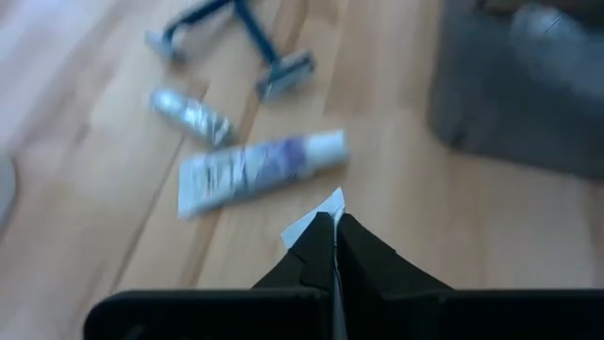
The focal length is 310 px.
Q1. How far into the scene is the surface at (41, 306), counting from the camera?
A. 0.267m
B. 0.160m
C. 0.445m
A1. B

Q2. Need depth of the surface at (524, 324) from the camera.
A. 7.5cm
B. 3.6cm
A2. B

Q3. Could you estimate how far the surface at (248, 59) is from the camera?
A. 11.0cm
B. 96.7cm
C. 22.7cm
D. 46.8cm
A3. C

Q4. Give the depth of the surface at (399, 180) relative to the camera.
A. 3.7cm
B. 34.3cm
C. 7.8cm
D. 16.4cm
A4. D

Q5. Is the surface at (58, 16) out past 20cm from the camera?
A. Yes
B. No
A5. A

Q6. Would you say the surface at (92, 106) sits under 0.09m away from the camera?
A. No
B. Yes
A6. A

